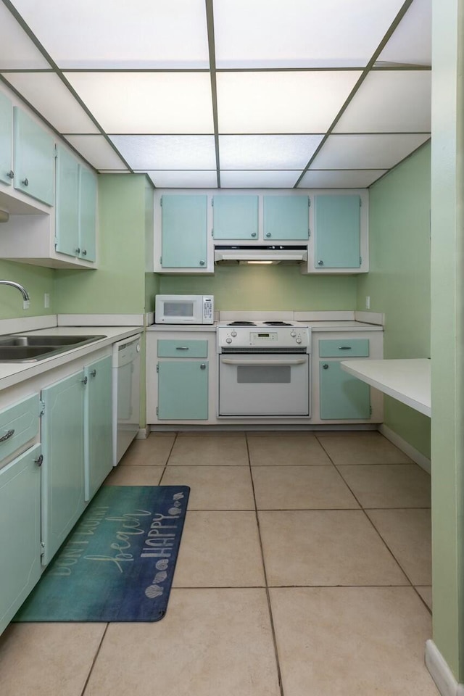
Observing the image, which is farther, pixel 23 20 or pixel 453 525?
pixel 23 20

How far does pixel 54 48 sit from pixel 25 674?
7.70 feet

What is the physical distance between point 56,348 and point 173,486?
1.13 meters

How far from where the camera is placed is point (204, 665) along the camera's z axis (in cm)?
133

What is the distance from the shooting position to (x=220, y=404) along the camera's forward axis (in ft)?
12.1

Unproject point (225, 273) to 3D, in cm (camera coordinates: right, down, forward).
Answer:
(-7, -74, 431)

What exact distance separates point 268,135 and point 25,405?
7.24ft

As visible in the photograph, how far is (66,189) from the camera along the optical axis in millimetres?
2852

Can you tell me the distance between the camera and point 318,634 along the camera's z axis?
1.46m

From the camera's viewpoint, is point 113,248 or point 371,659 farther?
point 113,248

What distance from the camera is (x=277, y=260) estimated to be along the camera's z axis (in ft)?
13.0

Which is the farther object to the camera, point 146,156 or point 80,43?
point 146,156

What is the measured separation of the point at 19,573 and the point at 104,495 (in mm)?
1113

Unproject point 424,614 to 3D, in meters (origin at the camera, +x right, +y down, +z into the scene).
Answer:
(0.69, 0.95, 1.55)

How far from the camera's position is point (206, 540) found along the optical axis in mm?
2057

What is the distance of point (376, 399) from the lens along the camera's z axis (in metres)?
3.75

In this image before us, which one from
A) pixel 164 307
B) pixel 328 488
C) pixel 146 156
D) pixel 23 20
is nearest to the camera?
pixel 23 20

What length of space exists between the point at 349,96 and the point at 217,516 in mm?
2301

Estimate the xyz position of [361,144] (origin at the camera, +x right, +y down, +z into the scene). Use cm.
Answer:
(87, -136, 292)

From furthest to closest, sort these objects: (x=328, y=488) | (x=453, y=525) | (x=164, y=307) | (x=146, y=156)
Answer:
(x=164, y=307), (x=146, y=156), (x=328, y=488), (x=453, y=525)

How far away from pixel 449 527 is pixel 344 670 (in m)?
0.55

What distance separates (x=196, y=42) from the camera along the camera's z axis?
1.84 meters

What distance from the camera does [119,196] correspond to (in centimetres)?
356
